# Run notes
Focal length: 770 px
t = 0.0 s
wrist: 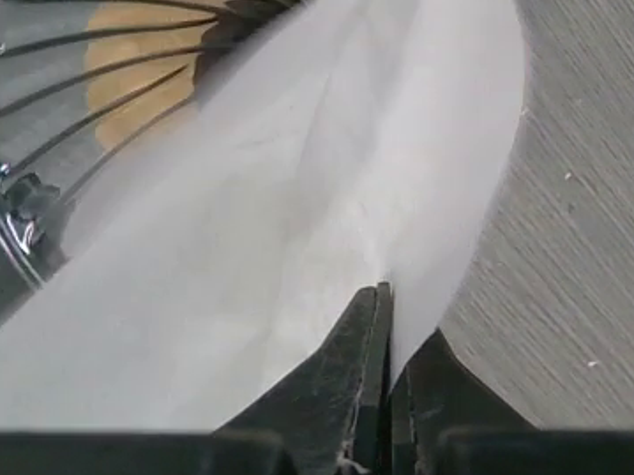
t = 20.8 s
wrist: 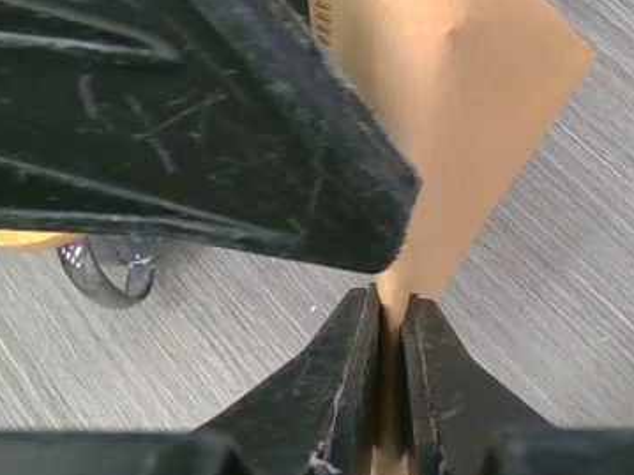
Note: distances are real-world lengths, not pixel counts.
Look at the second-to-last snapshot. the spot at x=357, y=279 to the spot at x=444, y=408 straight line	4.7 cm
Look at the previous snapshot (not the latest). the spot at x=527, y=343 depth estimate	35.2 cm
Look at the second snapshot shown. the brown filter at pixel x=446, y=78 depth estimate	12.1 cm
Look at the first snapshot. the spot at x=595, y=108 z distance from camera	31.0 cm
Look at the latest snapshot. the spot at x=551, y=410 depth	35.2 cm
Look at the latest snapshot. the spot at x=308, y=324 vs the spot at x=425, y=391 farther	the spot at x=308, y=324
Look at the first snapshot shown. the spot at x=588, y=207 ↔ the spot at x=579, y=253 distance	2.2 cm
